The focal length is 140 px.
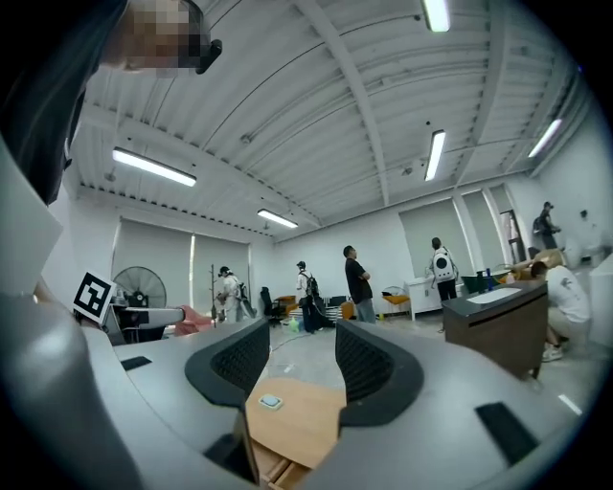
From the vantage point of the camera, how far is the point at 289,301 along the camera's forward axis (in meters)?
4.137

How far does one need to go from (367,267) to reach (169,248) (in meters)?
4.644

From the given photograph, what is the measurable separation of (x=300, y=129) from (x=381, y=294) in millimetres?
3544

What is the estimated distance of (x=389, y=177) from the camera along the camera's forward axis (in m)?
2.422

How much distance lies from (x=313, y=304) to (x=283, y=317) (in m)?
1.321

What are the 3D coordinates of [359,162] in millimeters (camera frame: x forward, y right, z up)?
(2046, 899, 1418)

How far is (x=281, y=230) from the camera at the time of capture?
4577 mm

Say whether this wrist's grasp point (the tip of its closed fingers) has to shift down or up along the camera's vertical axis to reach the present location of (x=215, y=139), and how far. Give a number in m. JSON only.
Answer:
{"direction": "up", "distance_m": 1.401}

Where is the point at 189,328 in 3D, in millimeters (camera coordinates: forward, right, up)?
(1859, -1909, -1315)

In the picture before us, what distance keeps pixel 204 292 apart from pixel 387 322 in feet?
13.602

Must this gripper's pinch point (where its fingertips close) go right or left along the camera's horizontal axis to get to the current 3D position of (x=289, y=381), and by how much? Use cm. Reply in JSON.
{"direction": "left", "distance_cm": 8.4}

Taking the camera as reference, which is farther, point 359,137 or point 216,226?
point 216,226

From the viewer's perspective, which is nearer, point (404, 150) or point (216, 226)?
point (404, 150)

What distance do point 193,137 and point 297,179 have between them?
166.0cm

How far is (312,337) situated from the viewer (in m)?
2.574

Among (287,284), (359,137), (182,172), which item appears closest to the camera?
(182,172)

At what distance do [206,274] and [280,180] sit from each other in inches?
109.66

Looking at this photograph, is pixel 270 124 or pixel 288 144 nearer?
pixel 270 124

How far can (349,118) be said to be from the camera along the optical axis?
1310mm

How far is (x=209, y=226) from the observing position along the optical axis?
3233mm

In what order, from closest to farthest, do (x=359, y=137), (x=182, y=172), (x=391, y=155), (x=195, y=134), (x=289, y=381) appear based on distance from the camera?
(x=289, y=381) → (x=195, y=134) → (x=182, y=172) → (x=359, y=137) → (x=391, y=155)

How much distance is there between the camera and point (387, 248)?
3.211 m

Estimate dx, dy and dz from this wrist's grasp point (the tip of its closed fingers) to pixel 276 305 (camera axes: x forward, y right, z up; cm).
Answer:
(404.0, -82.0, -162.6)

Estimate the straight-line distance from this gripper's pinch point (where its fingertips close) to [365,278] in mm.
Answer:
2091

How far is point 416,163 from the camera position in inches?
78.57

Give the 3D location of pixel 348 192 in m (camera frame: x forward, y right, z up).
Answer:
(2.896, 0.942, 1.217)

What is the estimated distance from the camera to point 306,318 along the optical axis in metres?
2.880
